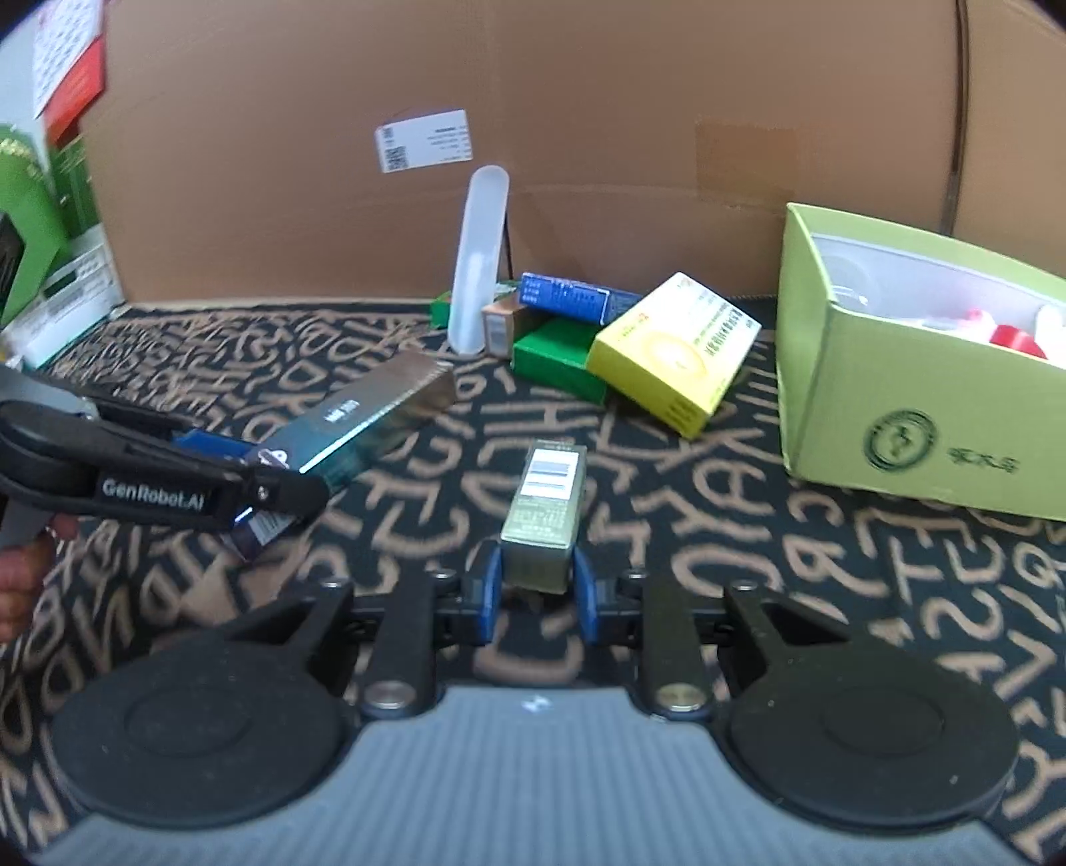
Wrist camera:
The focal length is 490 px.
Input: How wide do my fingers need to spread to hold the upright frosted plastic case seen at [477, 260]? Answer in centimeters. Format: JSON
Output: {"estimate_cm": 2.7}
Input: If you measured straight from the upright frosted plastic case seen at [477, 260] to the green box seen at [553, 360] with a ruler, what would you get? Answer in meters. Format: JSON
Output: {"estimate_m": 0.089}
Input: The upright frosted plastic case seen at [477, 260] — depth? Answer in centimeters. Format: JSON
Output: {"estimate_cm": 29.1}
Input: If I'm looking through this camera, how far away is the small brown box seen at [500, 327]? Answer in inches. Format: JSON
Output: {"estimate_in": 10.9}
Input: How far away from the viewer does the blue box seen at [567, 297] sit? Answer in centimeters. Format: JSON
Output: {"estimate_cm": 25.9}
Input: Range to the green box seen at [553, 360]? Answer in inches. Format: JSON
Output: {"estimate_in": 10.2}
